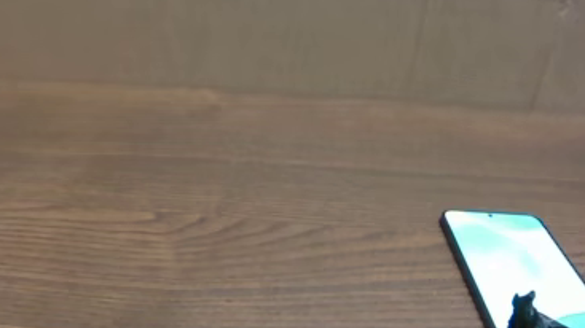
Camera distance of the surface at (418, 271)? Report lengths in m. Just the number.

0.374

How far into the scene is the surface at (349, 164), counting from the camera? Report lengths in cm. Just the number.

49.2

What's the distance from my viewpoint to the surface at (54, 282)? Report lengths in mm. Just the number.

323

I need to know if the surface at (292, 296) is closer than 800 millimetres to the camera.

yep

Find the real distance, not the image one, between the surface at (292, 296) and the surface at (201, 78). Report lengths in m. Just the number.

0.351

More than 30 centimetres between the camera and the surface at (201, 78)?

yep

